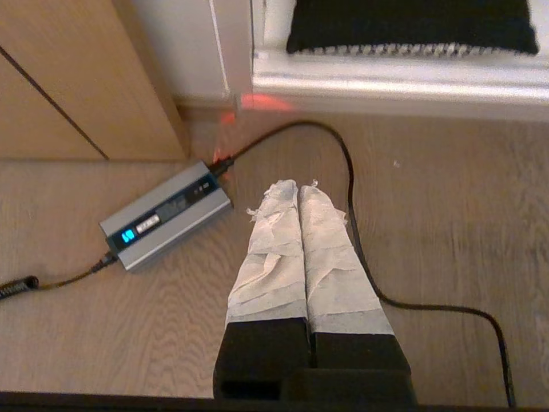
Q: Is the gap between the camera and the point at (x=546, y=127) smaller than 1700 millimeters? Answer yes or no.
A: yes
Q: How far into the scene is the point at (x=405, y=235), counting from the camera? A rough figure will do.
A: Its depth is about 28 inches.
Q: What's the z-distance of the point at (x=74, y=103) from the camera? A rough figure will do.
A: 21 inches or so.
